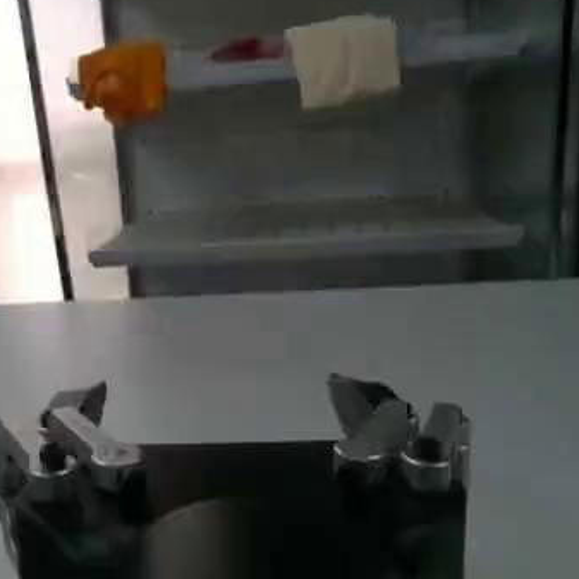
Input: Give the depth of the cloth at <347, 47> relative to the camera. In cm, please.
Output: 107.0
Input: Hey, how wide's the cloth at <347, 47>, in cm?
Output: 18.9
